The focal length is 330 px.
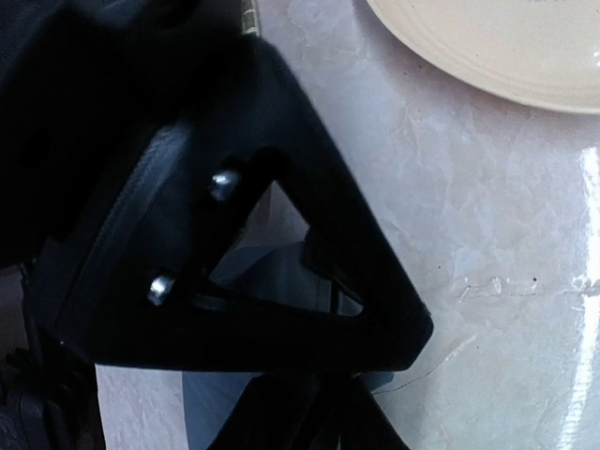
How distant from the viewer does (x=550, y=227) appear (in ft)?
0.40

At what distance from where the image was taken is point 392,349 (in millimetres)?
75

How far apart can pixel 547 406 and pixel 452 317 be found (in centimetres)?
7.1

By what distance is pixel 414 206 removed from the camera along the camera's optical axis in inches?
6.09

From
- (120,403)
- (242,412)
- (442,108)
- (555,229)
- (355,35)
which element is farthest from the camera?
(120,403)

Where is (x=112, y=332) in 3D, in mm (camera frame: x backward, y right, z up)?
(-49, -33, -19)

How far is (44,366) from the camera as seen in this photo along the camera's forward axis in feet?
0.20

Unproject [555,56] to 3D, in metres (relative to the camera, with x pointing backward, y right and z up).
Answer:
(-0.113, 0.124, 0.083)

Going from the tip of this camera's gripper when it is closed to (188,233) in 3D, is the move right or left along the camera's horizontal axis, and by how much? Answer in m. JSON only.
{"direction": "left", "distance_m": 0.020}

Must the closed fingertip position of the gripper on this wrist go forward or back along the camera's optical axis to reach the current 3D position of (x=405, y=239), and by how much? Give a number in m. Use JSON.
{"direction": "forward", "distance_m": 0.062}

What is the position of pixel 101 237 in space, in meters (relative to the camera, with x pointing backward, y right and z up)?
(-0.046, -0.032, -0.002)

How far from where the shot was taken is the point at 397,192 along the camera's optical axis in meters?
0.16

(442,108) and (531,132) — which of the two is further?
(442,108)

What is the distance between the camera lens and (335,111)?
7.06 inches

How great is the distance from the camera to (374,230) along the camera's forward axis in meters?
0.07

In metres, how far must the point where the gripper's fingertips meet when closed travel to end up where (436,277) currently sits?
0.09

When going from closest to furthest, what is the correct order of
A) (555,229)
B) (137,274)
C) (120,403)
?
(137,274) < (555,229) < (120,403)

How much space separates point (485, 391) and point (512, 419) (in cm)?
2.3

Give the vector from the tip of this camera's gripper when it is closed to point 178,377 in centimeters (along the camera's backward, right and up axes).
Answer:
(-14.5, -10.1, -7.3)

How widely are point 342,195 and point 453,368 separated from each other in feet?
0.42

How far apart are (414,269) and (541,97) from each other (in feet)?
0.33

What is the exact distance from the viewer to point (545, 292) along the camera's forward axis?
120mm

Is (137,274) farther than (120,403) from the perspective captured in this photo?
No

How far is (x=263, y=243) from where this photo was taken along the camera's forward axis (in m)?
0.20

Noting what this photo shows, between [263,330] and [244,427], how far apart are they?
26 mm

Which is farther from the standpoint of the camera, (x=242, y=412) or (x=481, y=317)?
(x=481, y=317)
